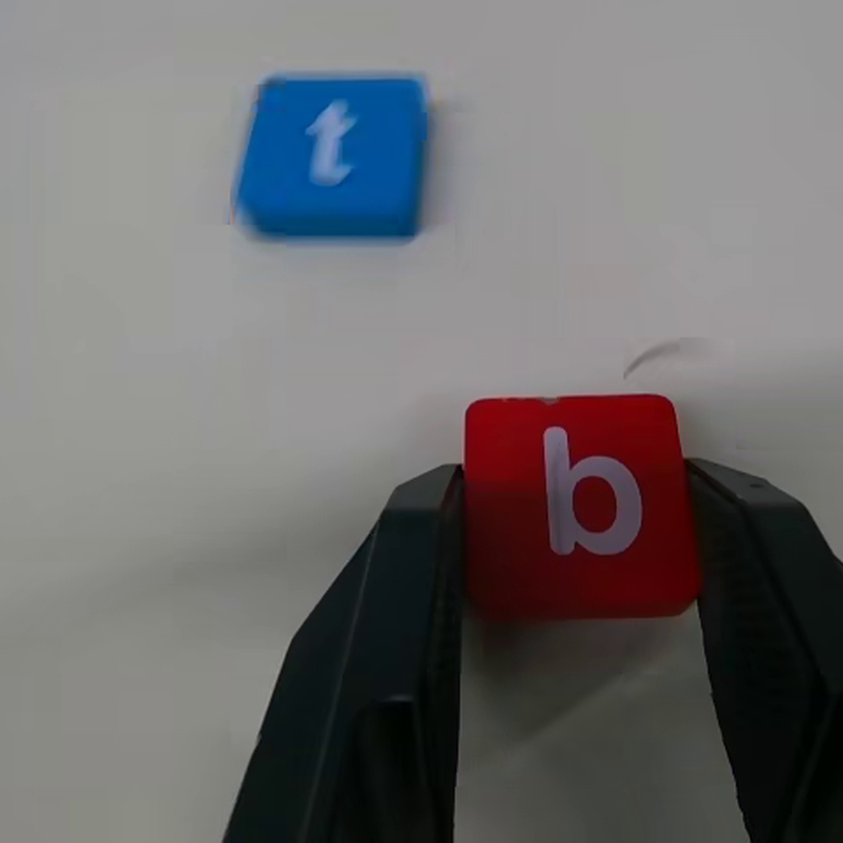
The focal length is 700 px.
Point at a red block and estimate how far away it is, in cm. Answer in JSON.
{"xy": [578, 527], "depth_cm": 9.2}
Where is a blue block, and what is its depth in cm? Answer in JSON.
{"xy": [332, 165], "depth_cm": 12.9}
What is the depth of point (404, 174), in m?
0.13
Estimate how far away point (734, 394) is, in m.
0.12
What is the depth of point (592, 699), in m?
0.10
